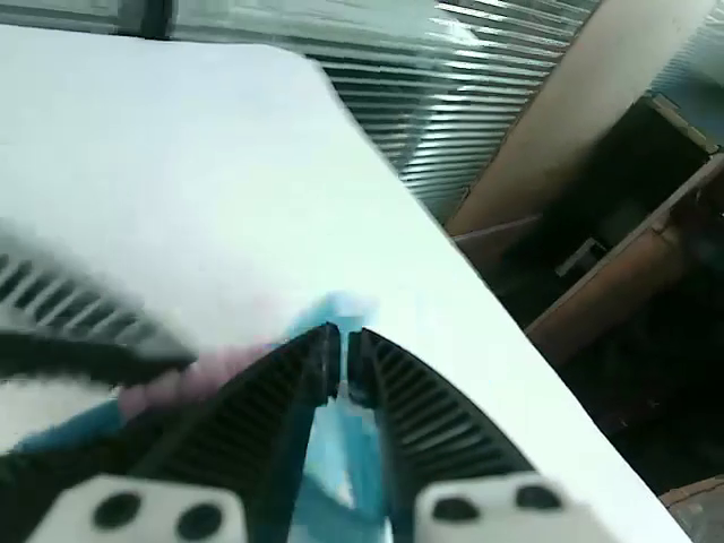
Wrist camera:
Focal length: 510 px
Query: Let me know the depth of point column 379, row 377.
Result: 119 millimeters, roughly.
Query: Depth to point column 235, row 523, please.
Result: Approximately 74 millimeters.
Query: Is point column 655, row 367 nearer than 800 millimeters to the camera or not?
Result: no
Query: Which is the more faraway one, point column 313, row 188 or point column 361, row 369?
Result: point column 313, row 188
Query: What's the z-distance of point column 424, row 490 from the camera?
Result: About 81 millimeters from the camera.
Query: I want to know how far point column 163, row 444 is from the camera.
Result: 90 millimeters, roughly.
